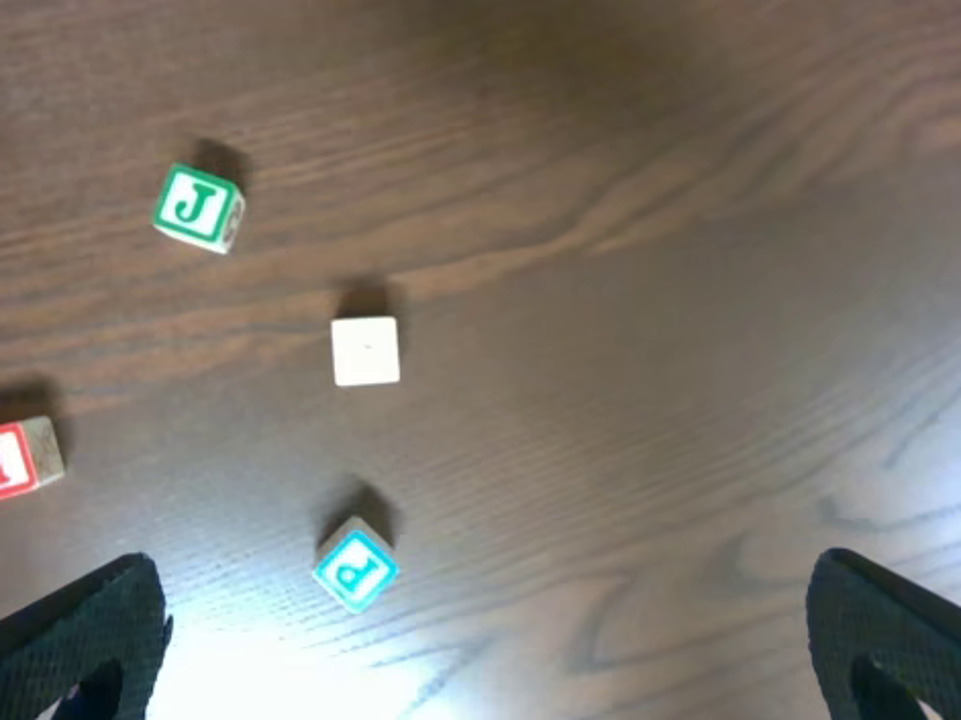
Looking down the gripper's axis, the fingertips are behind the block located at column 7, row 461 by 16.6 centimeters.
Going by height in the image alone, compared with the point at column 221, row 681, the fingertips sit higher.
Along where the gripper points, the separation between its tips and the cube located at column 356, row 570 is 17.2 centimeters.
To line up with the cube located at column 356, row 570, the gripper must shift left.
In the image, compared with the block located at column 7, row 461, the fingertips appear lower.
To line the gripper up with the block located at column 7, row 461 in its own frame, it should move 20.3 centimeters to the left and 8.7 centimeters down.
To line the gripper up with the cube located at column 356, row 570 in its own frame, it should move 5.8 centimeters to the left and 15.0 centimeters down.
